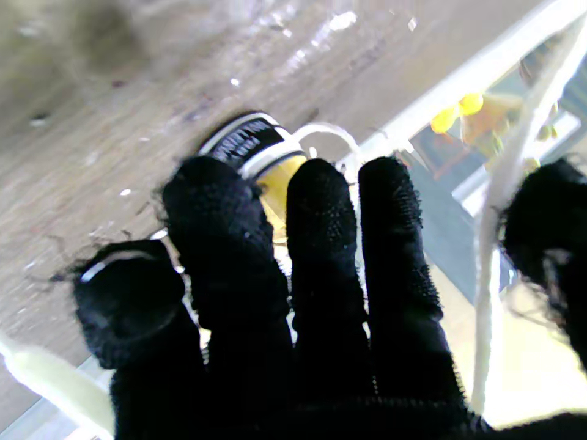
Prompt: Which one is more distant from the lens: pixel x=159, y=102 or pixel x=47, y=247?
Response: pixel x=47, y=247

Prompt: Compared with pixel x=32, y=87, is pixel x=43, y=289 closer to the camera? Reply YES or NO.
Response: NO

Prompt: Could you estimate how far pixel x=535, y=336 is from the camera? I need it in cm.
Response: 47.3

Prompt: depth of pixel x=310, y=104
I need it in cm.
Response: 23.0

Prompt: Give me the range from the camera to pixel x=451, y=43. I need it in cm.
Response: 33.7

Prompt: Can you estimate how far pixel x=310, y=104 is from pixel x=43, y=289? I need it in cm.
Response: 19.6

Prompt: Any idea how far pixel x=32, y=87 is from pixel x=159, y=102? I need it in cm.
Response: 4.3

Prompt: Quick check: how far is pixel x=47, y=247 from pixel x=451, y=43? I need it in cm.
Response: 38.1

